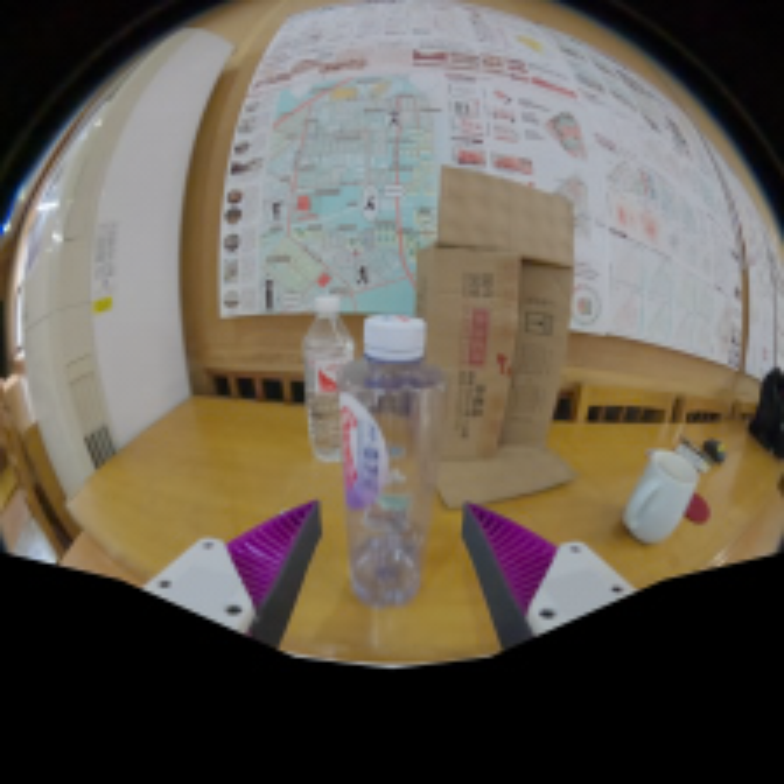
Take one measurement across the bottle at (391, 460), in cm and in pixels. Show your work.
Physical span ~ 5.2 cm
Opposite edges: (344, 460), (435, 460)
Span in the image = 435 - 344 = 91 px
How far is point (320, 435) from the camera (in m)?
0.414
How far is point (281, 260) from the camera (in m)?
0.556
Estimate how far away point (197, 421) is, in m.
0.517
